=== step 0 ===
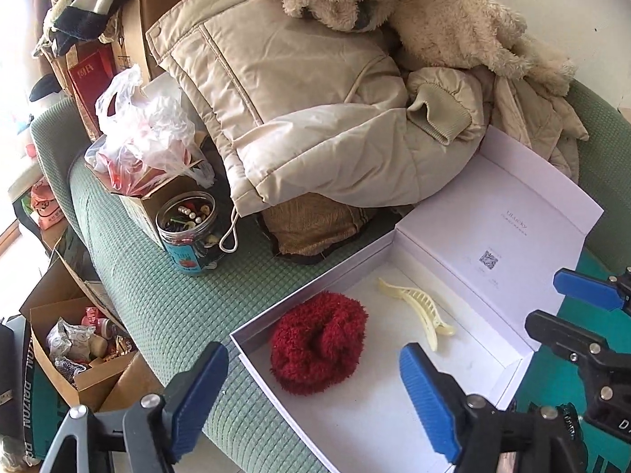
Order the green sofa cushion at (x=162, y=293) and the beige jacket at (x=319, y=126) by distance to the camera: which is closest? the beige jacket
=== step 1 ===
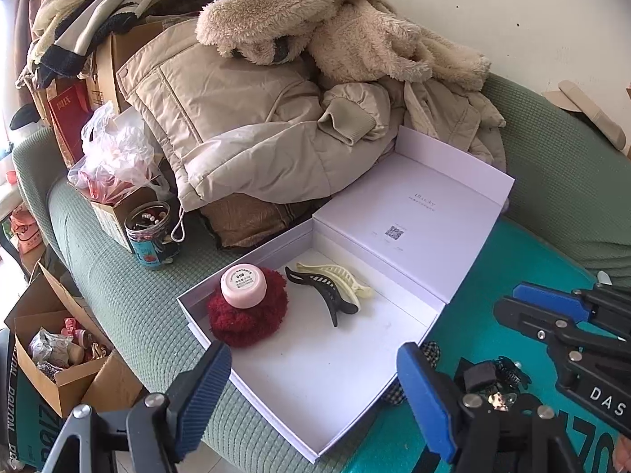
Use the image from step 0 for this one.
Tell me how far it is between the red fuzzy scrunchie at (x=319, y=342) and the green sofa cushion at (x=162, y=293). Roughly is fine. 22 centimeters
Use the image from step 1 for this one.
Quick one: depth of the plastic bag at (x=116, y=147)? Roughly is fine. 32 centimeters
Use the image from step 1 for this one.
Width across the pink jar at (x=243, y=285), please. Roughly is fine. 5 centimeters
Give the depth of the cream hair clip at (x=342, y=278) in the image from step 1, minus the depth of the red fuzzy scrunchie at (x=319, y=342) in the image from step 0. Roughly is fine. 13 centimeters
